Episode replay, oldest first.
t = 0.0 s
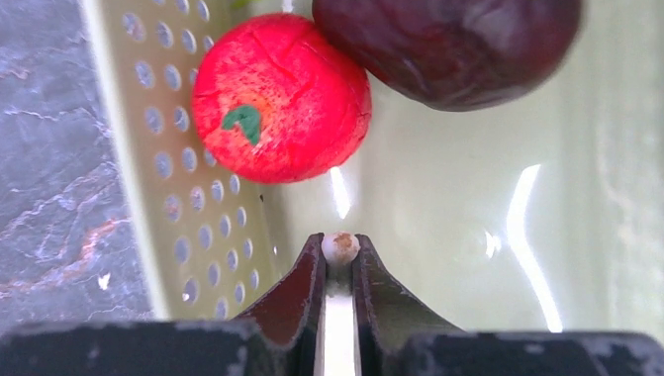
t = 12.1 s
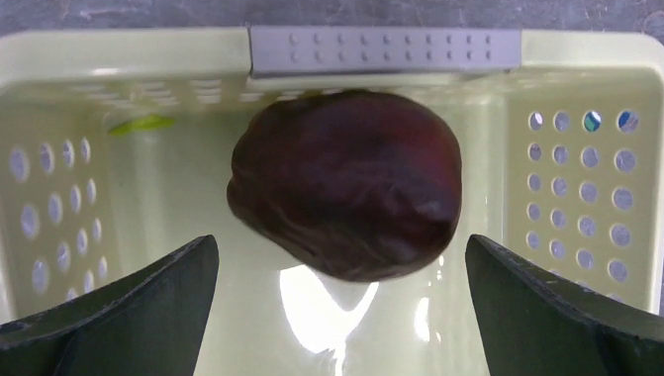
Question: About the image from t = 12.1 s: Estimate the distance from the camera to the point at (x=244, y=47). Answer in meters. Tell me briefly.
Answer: The point at (x=244, y=47) sits 0.11 meters from the camera.

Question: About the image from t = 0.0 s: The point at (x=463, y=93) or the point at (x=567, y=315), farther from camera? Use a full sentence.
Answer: Looking at the point at (x=463, y=93) and the point at (x=567, y=315), the one further back is the point at (x=567, y=315).

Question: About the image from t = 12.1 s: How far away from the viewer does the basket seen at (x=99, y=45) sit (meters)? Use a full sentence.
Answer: The basket seen at (x=99, y=45) has a depth from the camera of 0.10 meters.

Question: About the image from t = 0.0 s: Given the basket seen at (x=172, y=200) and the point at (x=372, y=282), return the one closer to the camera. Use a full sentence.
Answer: Of the point at (x=372, y=282) and the basket seen at (x=172, y=200), the one nearer the lens is the point at (x=372, y=282).

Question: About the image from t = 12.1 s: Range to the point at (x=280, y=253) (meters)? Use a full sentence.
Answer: Judging by eye, the point at (x=280, y=253) is 0.20 meters from the camera.

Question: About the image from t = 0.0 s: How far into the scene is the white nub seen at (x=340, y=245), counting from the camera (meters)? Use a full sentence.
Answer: The white nub seen at (x=340, y=245) appears at a camera distance of 0.13 meters.

